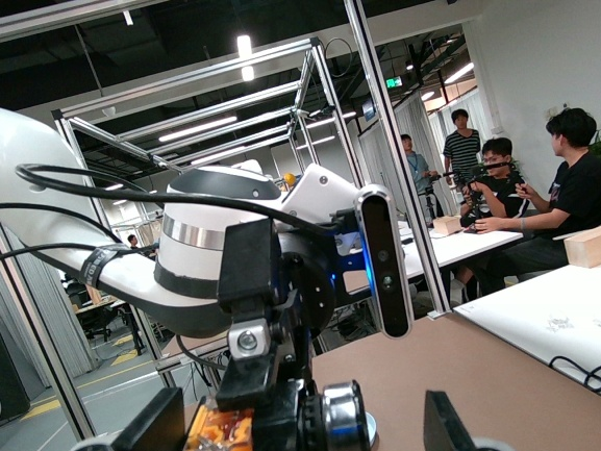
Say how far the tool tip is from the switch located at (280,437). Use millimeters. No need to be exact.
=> 22 millimetres
